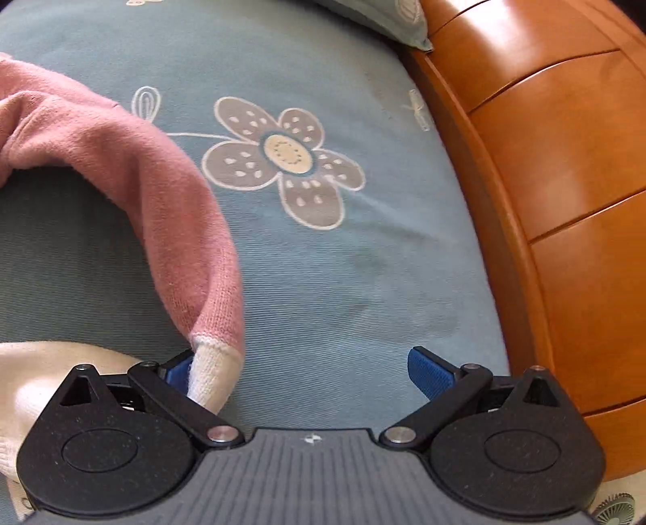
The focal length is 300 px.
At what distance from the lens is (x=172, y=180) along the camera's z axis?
0.392 ft

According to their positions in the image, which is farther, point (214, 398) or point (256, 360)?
point (256, 360)

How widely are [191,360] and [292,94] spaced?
0.302 m

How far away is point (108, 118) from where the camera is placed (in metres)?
0.106

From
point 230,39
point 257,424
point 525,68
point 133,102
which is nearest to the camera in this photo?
point 257,424

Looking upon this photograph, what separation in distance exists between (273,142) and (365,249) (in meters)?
0.129

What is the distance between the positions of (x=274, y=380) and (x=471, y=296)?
28.1cm

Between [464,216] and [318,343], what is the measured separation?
330 millimetres

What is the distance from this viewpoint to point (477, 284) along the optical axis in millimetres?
362

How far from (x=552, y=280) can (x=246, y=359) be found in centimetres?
40.1

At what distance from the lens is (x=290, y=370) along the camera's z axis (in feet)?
0.627

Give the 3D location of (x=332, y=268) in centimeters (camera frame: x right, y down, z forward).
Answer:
(1.5, -0.8, 23.7)

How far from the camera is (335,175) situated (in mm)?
279

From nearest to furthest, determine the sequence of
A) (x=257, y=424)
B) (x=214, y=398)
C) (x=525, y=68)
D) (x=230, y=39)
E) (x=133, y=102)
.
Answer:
(x=214, y=398), (x=257, y=424), (x=133, y=102), (x=230, y=39), (x=525, y=68)

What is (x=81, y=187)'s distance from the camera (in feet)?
0.480

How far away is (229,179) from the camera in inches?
8.49

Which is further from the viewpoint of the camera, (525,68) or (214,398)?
(525,68)

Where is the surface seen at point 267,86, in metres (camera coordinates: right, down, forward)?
(-0.049, -0.209, 0.278)

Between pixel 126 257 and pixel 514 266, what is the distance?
447mm

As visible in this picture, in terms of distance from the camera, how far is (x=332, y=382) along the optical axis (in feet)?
0.667

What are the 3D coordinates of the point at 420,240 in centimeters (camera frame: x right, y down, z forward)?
(11.8, -4.1, 31.3)

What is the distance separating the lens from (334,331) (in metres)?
0.219

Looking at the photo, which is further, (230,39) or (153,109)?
(230,39)
